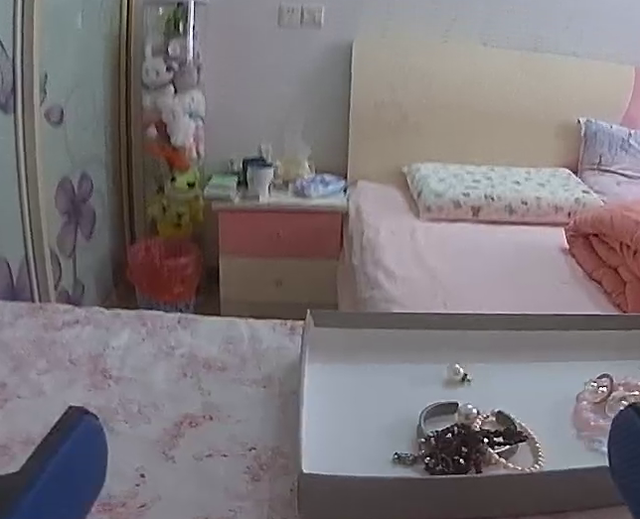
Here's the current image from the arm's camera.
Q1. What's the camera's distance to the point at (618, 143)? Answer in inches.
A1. 85 inches

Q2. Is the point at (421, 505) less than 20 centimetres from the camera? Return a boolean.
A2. false

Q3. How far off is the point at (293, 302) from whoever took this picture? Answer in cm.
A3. 217 centimetres

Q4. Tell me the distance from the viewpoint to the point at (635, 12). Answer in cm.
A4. 218 centimetres

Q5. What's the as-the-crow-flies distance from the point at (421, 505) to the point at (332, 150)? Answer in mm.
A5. 2141 millimetres

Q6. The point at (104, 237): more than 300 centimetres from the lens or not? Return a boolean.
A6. false

